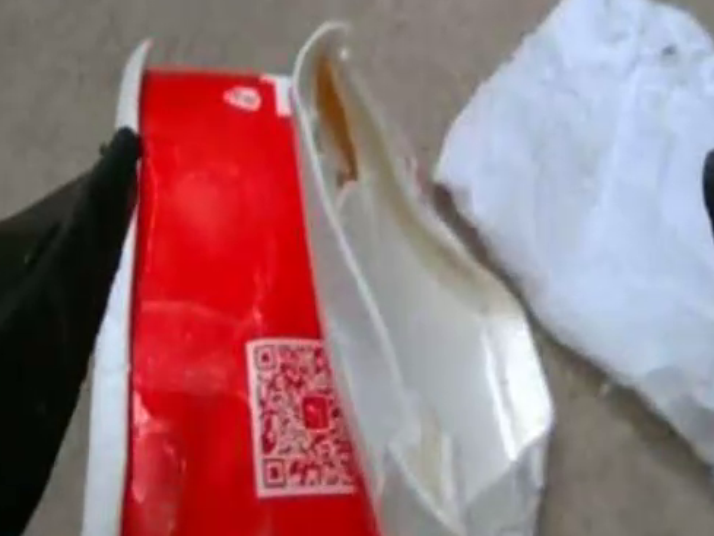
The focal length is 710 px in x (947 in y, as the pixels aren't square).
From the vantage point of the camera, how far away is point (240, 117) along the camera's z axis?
18.5cm

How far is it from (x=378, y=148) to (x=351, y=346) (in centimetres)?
3.8

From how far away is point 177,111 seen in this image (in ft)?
0.603

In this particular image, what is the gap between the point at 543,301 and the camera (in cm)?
19.0

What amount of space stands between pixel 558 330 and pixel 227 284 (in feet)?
0.285

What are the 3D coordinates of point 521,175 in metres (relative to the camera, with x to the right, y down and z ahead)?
(0.046, -0.020, 0.200)

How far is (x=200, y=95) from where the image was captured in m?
0.187

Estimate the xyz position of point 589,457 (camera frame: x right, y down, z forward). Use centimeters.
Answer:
(5.9, 3.6, 18.3)

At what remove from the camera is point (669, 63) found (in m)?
0.222

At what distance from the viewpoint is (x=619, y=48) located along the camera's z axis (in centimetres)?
22.2

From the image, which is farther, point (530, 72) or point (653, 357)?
point (530, 72)

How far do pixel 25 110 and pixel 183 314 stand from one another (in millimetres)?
79

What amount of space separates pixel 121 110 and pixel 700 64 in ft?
0.580

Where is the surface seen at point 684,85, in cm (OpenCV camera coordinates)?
(10.2, -4.3, 21.7)

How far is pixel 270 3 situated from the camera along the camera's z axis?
0.230 m

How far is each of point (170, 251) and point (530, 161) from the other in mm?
101

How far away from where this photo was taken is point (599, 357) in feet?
0.606

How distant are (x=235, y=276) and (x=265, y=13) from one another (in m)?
0.088

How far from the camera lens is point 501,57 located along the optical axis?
23.6 cm
